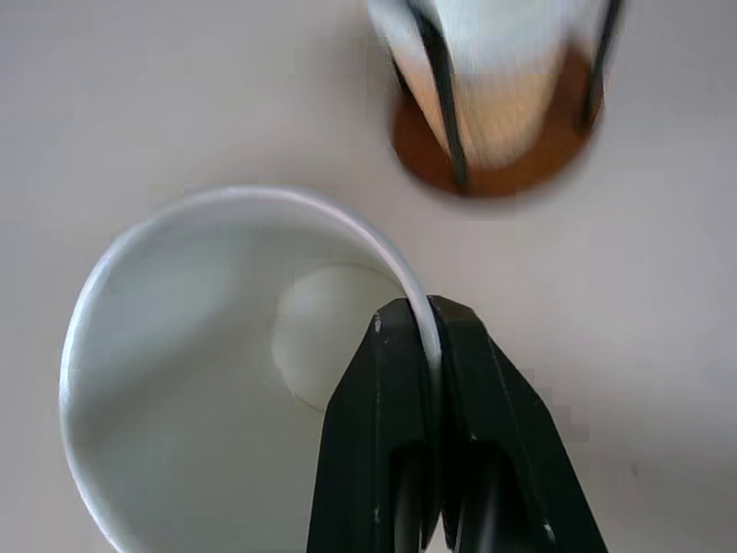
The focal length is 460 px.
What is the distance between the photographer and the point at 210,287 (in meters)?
0.11

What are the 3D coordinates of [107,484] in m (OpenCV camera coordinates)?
(-0.050, 0.039, 0.085)

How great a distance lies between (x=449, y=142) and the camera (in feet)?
0.61

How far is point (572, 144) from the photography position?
200mm

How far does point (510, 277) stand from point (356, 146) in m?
0.10

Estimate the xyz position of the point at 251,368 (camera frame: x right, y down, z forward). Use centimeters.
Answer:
(-3.7, 2.7, 14.0)

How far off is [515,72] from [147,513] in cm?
17.1

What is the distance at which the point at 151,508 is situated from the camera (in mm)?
87

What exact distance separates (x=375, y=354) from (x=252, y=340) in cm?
8.0

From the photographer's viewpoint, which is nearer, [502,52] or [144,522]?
[144,522]

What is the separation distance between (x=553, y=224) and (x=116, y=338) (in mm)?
175

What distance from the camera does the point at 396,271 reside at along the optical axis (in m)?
0.08

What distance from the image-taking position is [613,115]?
0.20 m

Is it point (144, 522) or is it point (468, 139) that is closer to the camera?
point (144, 522)

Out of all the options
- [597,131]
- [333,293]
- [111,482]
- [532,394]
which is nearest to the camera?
[532,394]

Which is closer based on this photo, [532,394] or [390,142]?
[532,394]

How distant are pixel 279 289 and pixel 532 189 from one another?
0.417 feet

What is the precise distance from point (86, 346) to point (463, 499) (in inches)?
3.01

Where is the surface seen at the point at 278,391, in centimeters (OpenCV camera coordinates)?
(-3.0, 3.6, 14.6)

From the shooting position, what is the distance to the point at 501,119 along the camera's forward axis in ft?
0.63

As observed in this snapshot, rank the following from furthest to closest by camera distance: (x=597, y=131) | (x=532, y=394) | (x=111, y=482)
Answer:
(x=597, y=131), (x=111, y=482), (x=532, y=394)

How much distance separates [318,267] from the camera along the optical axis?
0.14 metres

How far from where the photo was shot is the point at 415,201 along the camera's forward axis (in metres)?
0.22
